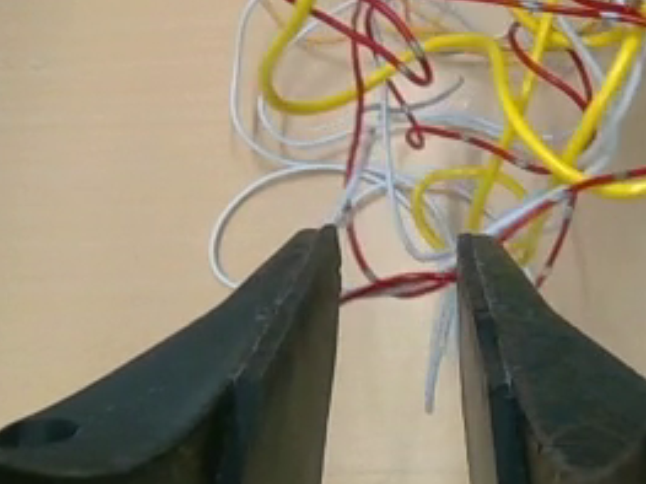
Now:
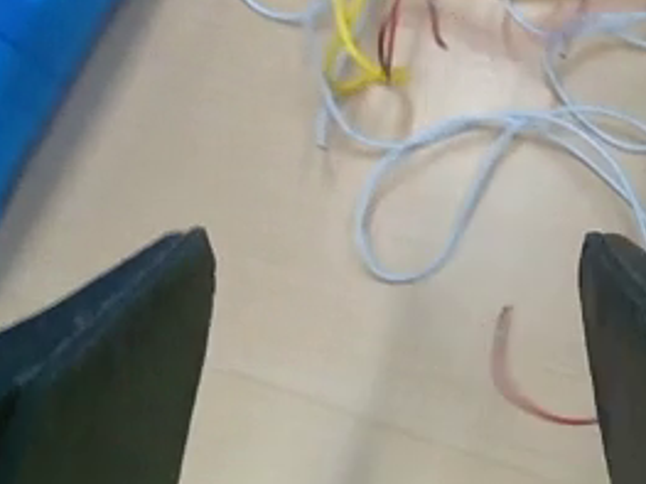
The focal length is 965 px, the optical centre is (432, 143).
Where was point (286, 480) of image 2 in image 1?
out of view
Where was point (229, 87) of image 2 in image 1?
[11, 213]
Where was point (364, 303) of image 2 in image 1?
hidden
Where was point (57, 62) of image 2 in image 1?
out of view
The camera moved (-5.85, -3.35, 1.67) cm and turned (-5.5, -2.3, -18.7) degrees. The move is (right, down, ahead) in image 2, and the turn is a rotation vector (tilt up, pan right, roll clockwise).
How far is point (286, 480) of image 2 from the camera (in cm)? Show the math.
In image 1: out of view, so can't triangulate
Depth: about 27.4 cm
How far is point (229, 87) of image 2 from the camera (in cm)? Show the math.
In image 1: (11, 213)
Lens distortion: small
Corrected for the turn = (11, 213) rotated by (5.5, 2.3, 18.7) degrees = (69, -9)
Shift in x = 69 - 229 = -160 px
Pixels from centre = 69 - 432 = -363 px
Depth = (focal length * move right - pixels from centre * move ahead) / shift = (965 * (-5.85) - (-363) * 1.67) / (-160) = (-5645.25 - (-606.21)) / (-160) = -5039.04 / (-160) = 31.5 cm
